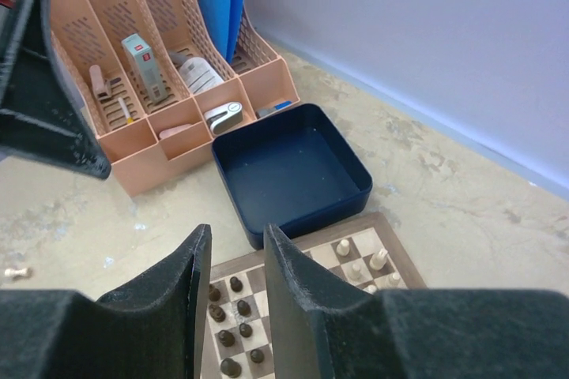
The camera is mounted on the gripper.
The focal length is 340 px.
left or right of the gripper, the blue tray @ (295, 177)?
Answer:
right
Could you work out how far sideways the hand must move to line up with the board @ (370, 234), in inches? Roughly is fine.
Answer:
7 inches to the right
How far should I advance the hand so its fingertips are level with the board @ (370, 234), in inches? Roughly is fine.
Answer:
approximately 6 inches
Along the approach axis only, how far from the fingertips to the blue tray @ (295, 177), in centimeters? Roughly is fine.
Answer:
approximately 28 centimeters
